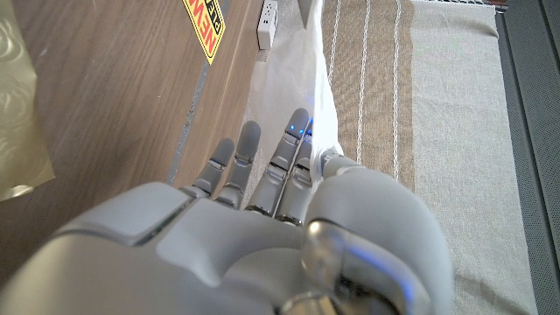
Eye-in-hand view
Which of these is closer to the viewer: the sticker at x=206, y=25 or the white box at x=269, y=21?
A: the white box
B: the sticker
B
Of the surface at x=132, y=115 and the surface at x=90, y=63, which lies nearer to the camera?
A: the surface at x=90, y=63
B: the surface at x=132, y=115
A
Which is at less depth: the surface at x=109, y=128 or the surface at x=74, y=129?
A: the surface at x=109, y=128
B: the surface at x=74, y=129
B
How far is the sticker at x=206, y=25 located from the white box at x=269, y=21?
A: 27 inches
B: 16 inches
C: 5 inches
D: 9 inches
B
